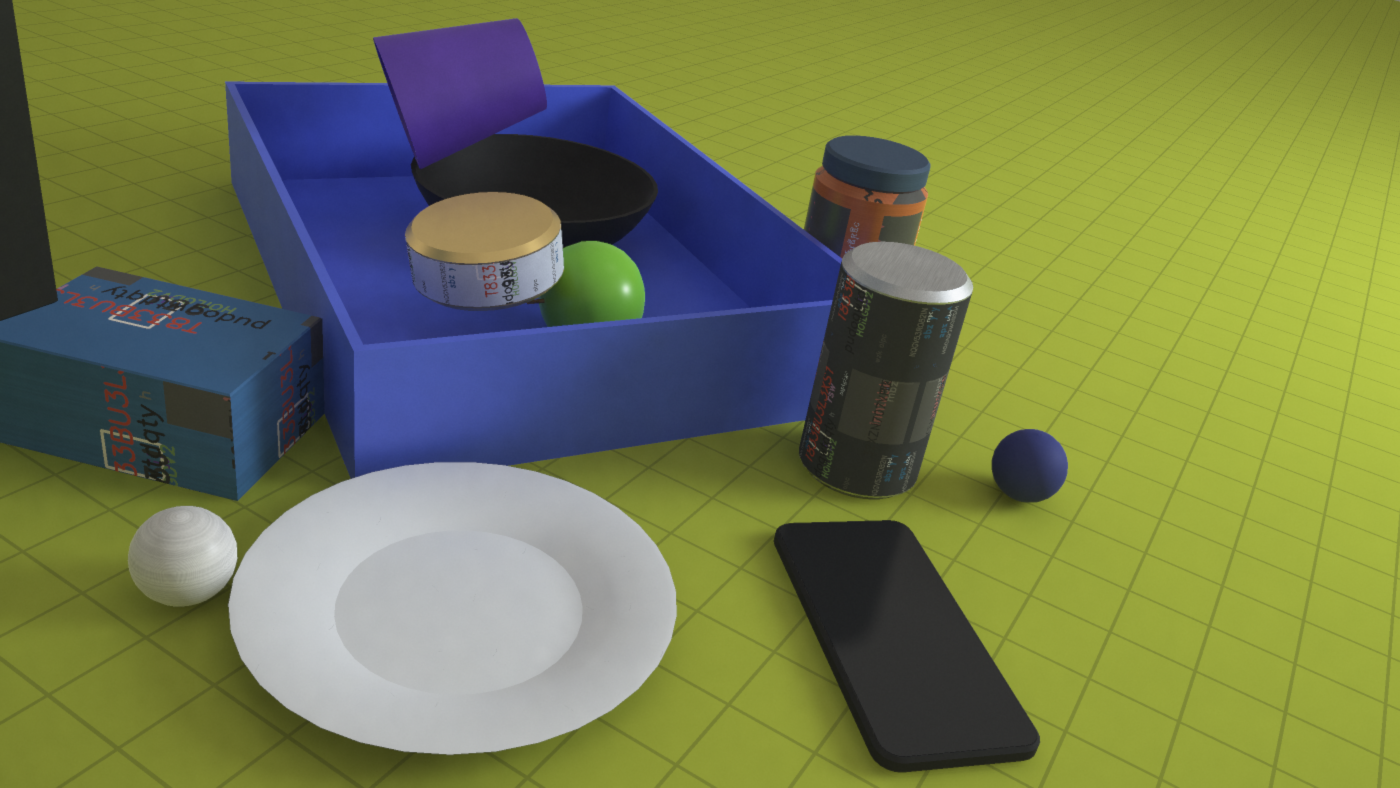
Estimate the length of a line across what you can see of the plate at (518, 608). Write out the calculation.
Real span: about 17.6 cm
Endpoints: (229, 608), (675, 608)
Span in the image = 675 - 229 = 446 px
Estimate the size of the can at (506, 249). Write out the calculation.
Real span: about 8.1 cm
Endpoints: (409, 259), (561, 244)
Span in the image = sqrt((561 - 409)^2 + (259 - 244)^2) = 153 px
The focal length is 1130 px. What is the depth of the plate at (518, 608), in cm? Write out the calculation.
Depth = focal length * real span / span in the image = 1130 * 17.6 / 446 = 44.6 cm
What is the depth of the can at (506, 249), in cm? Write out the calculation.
Depth = focal length * real span / span in the image = 1130 * 8.1 / 153 = 59.8 cm
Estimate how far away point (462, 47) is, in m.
0.721
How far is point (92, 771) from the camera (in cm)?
38.2
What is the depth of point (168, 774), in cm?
38.6
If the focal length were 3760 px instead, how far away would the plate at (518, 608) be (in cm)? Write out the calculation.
Depth = focal length * real span / span in the image = 3760 * 17.6 / 446 = 148.4 cm
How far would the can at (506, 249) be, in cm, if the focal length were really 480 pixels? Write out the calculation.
Depth = focal length * real span / span in the image = 480 * 8.1 / 153 = 25.4 cm
